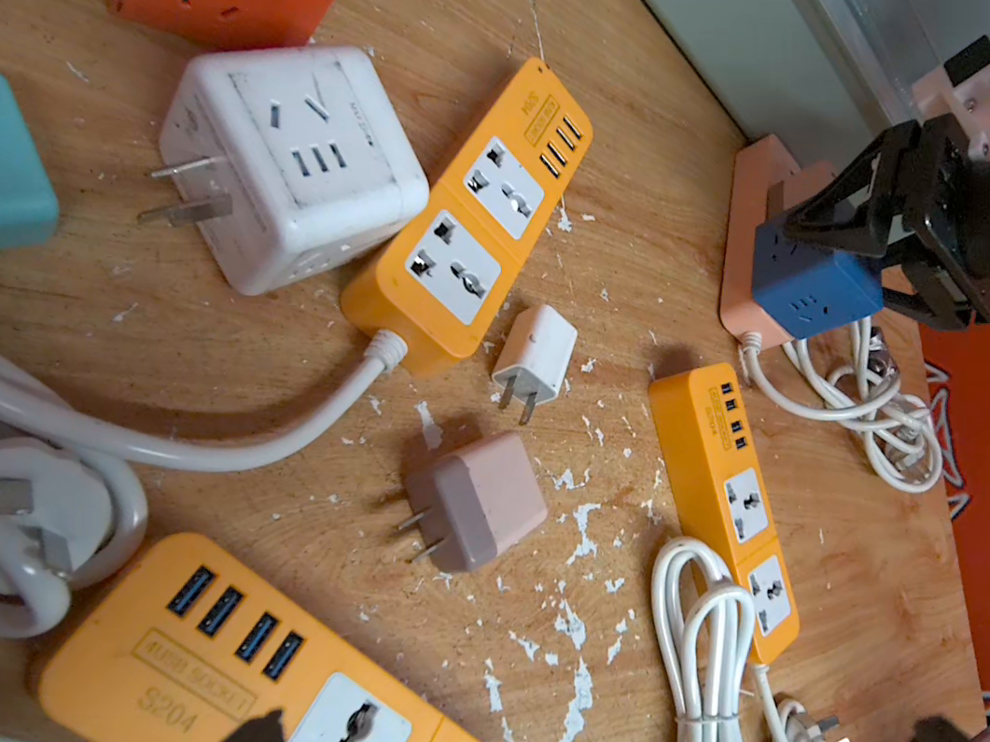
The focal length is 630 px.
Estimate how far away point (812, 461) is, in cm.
48.4
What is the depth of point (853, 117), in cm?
44.5
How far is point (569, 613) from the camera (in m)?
0.296
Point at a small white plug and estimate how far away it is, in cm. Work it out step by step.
Pixel: (537, 348)
Edge pixels: (502, 350), (564, 377)
Size in the image = √((564 - 502)² + (377 - 350)²) = 68 px
Real size ≈ 3.0 cm
Depth = focal length · real size / size in the image = 630 · 3.0 / 68 = 27.8 cm
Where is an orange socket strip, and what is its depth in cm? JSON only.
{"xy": [196, 651], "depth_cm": 16.9}
